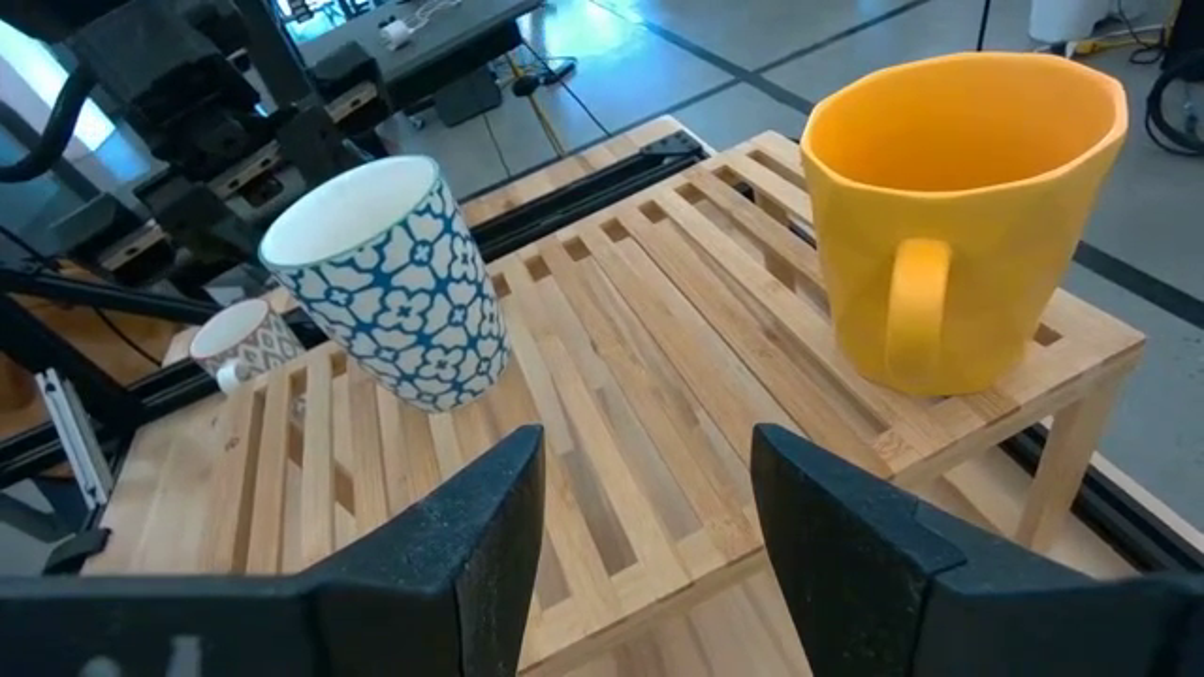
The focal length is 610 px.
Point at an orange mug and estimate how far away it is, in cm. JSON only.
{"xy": [960, 207], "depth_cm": 16.6}
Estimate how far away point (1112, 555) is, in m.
0.324
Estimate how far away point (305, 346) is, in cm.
69.9
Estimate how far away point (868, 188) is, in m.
0.176
